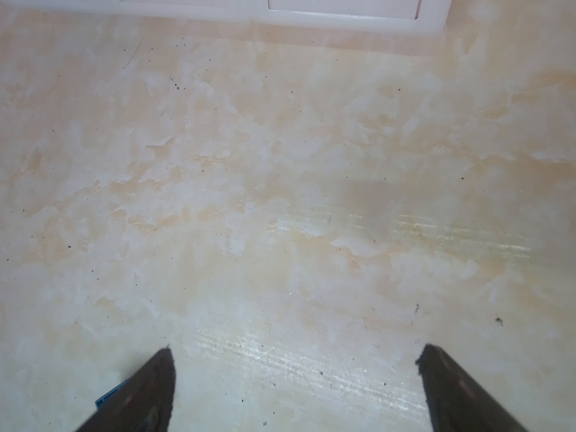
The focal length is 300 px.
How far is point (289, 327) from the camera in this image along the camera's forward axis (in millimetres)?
213

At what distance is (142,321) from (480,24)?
0.32m

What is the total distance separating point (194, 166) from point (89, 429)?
7.46 inches

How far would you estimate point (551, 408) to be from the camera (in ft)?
0.56

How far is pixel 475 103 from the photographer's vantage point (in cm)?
17.9

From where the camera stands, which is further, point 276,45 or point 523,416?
point 276,45

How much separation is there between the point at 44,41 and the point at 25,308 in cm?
23.7

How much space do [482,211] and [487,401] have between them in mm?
137

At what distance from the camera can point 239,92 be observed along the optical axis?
0.23 meters

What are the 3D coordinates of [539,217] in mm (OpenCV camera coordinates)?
(147, 0, 170)

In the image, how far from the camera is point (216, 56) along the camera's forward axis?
9.10 inches

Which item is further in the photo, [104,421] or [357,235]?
[357,235]

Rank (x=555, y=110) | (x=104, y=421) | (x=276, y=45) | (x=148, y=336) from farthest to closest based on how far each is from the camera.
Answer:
1. (x=148, y=336)
2. (x=276, y=45)
3. (x=555, y=110)
4. (x=104, y=421)

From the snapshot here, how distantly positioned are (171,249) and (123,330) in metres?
0.08

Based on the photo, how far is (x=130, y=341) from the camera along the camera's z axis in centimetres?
25.2

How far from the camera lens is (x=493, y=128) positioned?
0.579ft

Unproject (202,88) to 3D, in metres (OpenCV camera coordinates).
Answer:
(-0.068, -0.096, 0.235)

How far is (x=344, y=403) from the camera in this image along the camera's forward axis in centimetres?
20.3

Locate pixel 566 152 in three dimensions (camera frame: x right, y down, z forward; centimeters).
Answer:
(16.2, -3.5, 16.6)

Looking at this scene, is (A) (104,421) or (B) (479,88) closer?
(A) (104,421)

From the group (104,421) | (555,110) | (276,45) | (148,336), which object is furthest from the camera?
(148,336)

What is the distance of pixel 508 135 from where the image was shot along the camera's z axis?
17.5cm

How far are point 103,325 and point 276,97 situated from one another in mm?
226
